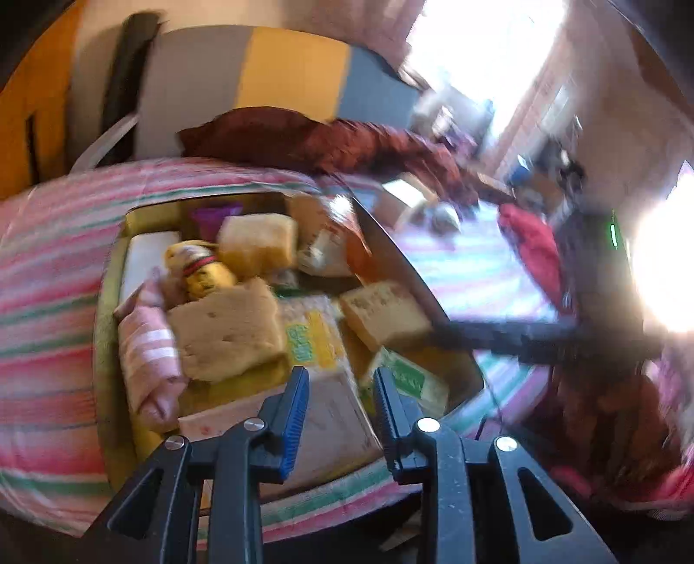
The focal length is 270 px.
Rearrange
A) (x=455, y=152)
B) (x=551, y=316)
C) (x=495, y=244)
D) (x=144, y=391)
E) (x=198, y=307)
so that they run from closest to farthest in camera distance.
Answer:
1. (x=144, y=391)
2. (x=198, y=307)
3. (x=551, y=316)
4. (x=495, y=244)
5. (x=455, y=152)

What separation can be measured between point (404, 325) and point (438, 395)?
0.07 meters

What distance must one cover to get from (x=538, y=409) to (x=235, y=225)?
42.6 centimetres

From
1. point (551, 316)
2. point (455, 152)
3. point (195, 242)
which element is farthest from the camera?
point (455, 152)

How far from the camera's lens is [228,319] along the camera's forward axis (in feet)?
0.57

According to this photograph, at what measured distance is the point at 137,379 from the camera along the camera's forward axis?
127 millimetres

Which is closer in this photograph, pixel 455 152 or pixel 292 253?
pixel 292 253

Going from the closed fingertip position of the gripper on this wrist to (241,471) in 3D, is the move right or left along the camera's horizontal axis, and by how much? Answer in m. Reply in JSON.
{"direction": "left", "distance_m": 0.025}

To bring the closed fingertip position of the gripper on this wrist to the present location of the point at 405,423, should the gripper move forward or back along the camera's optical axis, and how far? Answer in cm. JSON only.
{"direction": "back", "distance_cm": 5.0}

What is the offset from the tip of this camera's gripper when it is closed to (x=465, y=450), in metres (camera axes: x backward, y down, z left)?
(0.064, 0.010, -0.038)

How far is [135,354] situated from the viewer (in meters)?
0.13

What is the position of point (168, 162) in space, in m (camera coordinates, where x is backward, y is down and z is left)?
(-0.357, -0.253, 0.313)

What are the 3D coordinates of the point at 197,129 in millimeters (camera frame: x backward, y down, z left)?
(-488, -428, 358)

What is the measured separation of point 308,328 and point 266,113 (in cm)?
43.5

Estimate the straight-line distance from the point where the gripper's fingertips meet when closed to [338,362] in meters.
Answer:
0.07

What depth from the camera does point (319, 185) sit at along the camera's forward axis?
435 mm

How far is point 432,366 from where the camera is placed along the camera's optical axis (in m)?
0.22

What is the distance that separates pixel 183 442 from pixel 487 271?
512 mm

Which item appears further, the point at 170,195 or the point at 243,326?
the point at 170,195

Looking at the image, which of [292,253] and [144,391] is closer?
[144,391]

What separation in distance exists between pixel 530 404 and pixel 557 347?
0.807 ft

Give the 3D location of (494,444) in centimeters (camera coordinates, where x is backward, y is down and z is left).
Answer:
(-6.2, 4.3, -4.6)

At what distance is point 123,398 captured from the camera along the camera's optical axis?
136 mm

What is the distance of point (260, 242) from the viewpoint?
212mm

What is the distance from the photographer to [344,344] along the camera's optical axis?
0.22 metres

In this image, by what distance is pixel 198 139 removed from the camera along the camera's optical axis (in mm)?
481

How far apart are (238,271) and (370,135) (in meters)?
0.42
